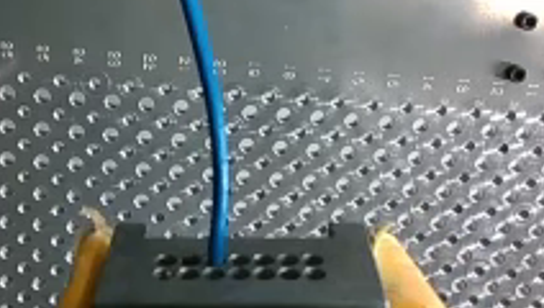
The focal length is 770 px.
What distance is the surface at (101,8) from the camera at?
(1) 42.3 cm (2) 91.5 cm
(1)
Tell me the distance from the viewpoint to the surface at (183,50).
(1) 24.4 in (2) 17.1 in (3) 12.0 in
(2)
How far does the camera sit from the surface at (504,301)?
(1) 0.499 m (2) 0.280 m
(1)
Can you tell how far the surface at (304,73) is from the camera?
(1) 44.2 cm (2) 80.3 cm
(1)
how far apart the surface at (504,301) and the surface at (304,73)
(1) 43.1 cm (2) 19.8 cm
(2)
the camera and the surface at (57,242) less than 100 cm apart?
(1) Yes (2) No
(1)
